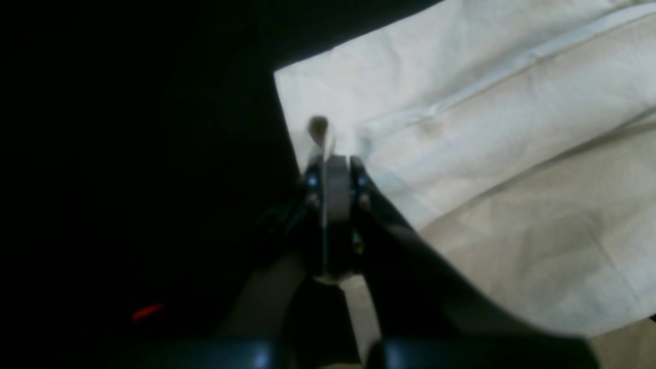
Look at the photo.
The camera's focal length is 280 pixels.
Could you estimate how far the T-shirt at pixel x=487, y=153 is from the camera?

150 mm

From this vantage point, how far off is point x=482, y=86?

150 mm

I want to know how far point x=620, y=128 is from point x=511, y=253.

85 mm

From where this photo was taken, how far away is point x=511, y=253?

162 mm

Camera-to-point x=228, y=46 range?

175 mm

